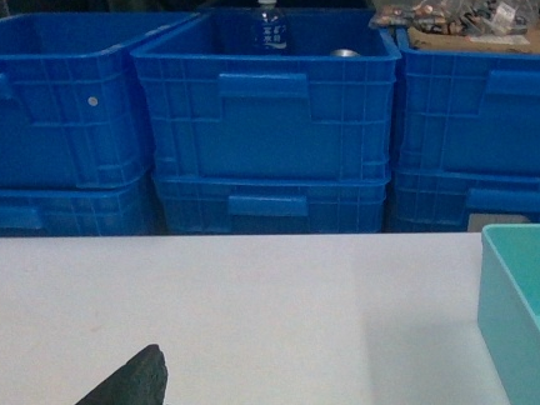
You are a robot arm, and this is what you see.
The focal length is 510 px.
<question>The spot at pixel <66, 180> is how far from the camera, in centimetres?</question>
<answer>roughly 64.9 cm</answer>
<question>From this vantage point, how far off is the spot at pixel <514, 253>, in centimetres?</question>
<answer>roughly 43.5 cm</answer>
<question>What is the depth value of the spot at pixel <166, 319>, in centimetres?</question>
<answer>roughly 50.3 cm</answer>
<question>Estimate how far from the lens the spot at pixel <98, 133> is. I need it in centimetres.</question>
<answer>roughly 61.5 cm</answer>
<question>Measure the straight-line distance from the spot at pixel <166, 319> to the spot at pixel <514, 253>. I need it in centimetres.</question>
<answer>roughly 33.5 cm</answer>
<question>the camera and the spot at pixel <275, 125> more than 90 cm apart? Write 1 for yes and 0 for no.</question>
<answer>0</answer>
